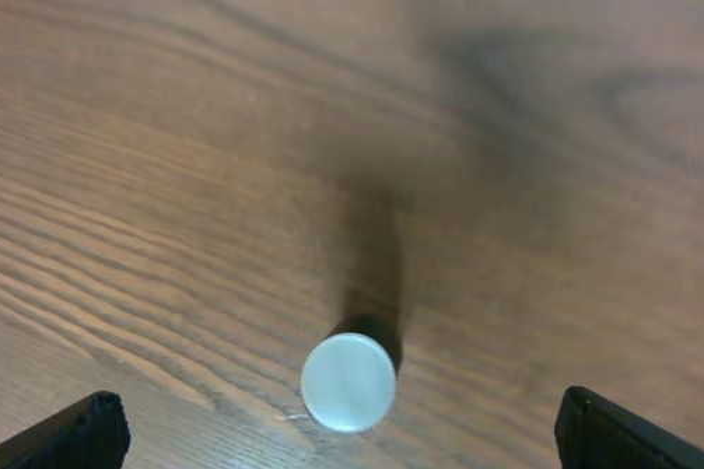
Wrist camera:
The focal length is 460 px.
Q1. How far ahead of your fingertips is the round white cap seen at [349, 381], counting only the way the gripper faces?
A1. 1.5 inches

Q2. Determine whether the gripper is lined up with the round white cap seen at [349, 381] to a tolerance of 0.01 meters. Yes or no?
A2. no

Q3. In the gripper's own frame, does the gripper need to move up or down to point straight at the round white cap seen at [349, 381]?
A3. down

